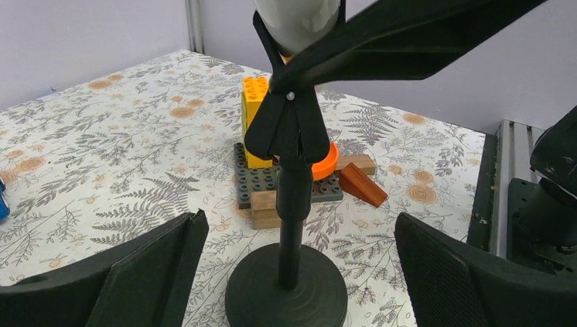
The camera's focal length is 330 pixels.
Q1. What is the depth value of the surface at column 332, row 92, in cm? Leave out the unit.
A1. 67.4

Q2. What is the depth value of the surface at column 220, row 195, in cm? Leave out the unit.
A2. 40.9

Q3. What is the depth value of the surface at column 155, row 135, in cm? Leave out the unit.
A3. 51.3

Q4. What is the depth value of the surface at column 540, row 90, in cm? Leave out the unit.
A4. 56.9

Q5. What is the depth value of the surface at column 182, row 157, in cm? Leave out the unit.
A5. 46.9

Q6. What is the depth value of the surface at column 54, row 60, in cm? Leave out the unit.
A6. 60.5

